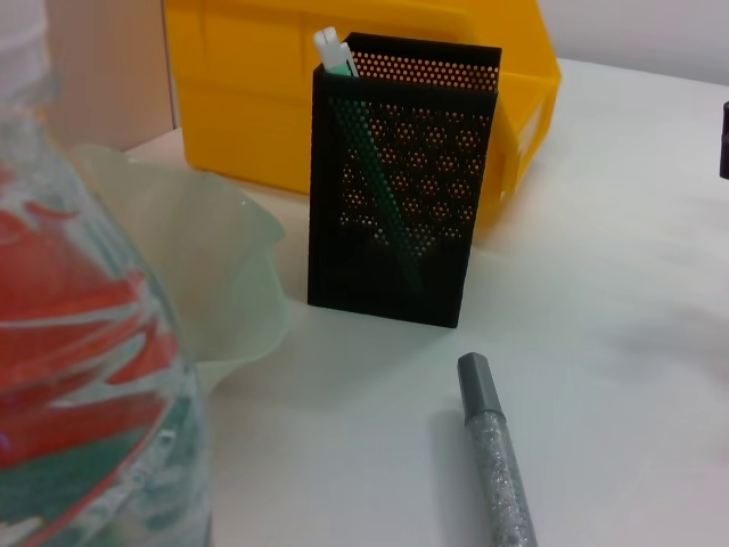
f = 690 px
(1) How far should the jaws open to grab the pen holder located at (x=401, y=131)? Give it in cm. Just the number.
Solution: 7
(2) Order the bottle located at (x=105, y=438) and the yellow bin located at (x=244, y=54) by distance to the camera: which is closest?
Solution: bottle
